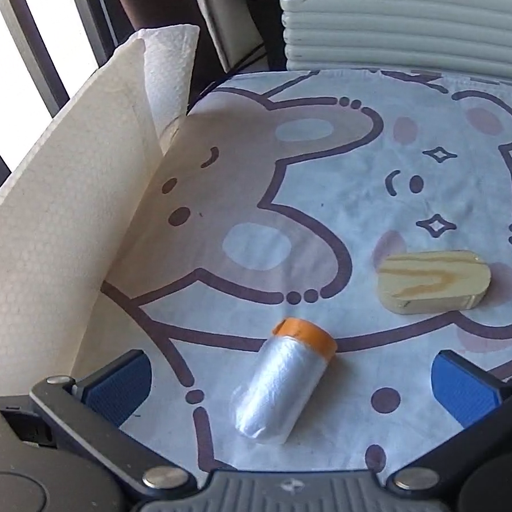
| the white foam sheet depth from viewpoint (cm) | 29.8 |
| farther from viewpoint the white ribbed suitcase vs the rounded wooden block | white ribbed suitcase |
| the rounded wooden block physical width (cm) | 5.1 |
